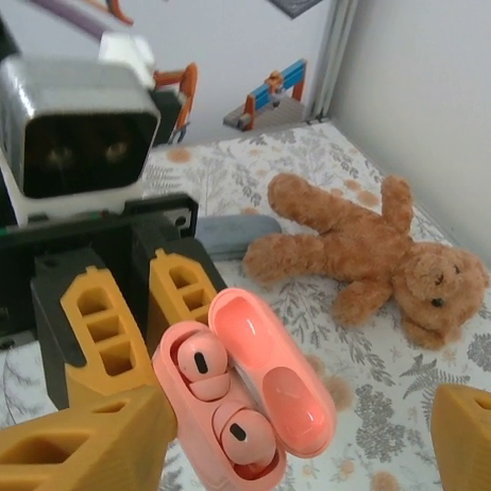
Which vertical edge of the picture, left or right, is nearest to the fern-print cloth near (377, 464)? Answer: Right.
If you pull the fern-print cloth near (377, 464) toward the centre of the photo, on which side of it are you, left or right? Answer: Left.
